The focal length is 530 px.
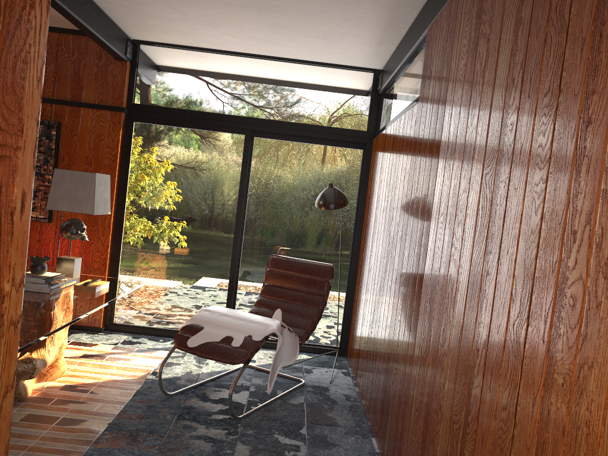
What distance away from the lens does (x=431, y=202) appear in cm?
242

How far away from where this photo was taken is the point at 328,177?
4.73 m

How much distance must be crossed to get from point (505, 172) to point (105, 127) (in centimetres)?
382

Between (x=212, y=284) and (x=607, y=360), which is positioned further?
(x=212, y=284)

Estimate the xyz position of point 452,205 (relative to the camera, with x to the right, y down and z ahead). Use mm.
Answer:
(592, -89, 2105)

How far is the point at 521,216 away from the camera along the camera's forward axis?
145 cm

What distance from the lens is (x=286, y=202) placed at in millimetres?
4730

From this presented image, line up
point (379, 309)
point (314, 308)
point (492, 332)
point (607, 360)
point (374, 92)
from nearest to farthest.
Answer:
point (607, 360) < point (492, 332) < point (379, 309) < point (314, 308) < point (374, 92)

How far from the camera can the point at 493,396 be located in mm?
1505

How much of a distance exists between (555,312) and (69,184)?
3.11m

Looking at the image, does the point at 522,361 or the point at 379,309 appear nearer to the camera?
the point at 522,361

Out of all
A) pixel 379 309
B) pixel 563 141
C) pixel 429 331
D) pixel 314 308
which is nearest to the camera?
pixel 563 141

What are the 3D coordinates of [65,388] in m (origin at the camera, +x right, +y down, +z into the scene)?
(-1.50, 1.00, 3.30)

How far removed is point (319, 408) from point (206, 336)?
0.89 metres

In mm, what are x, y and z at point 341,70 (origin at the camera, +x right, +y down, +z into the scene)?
(327, -1384, 4642)

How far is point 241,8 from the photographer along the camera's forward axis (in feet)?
11.6

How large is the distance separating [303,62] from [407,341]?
2.90 metres

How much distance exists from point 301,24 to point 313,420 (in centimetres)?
267

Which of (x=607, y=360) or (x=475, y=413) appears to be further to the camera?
(x=475, y=413)

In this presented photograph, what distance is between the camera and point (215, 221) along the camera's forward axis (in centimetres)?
468

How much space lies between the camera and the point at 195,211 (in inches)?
184

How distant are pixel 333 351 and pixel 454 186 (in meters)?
2.74

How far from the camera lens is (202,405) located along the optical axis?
3284 millimetres
